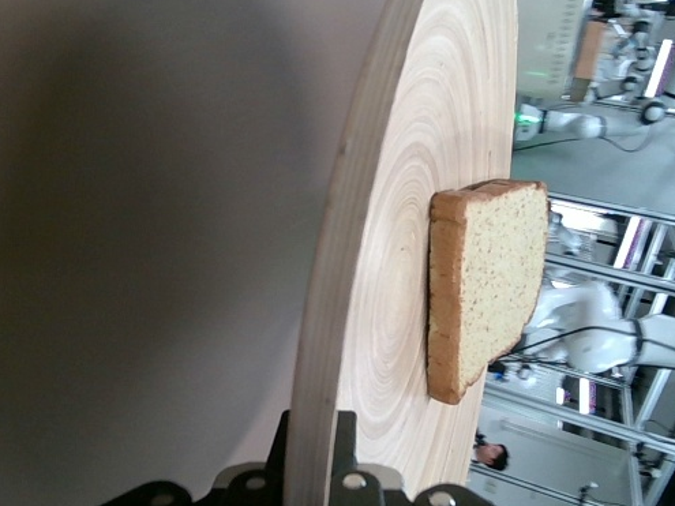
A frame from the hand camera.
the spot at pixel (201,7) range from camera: 22.8 cm.
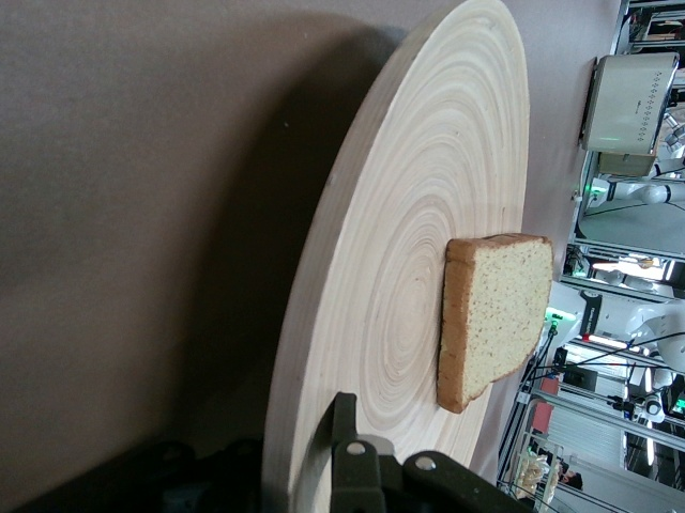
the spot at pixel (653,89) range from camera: 104.5 cm.
